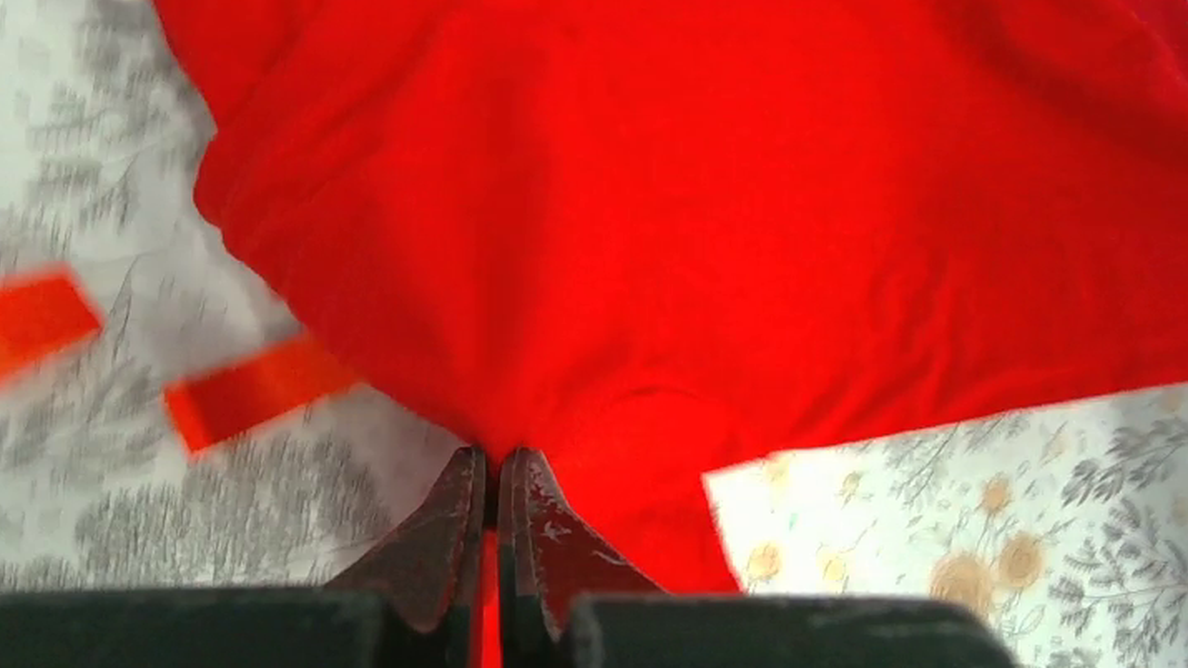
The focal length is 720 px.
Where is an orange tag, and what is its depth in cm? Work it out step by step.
Pixel: (233, 399)
Endpoints: (247, 359), (273, 418)
Apparent size = sqrt((273 - 247)**2 + (418 - 359)**2) = 64 px
True size ~ 2.2 cm
Distance from the camera = focal length * true size / apparent size = 720 * 2.2 / 64 = 24.8 cm
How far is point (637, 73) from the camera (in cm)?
29.8
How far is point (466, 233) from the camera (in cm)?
22.3
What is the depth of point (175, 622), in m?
0.032
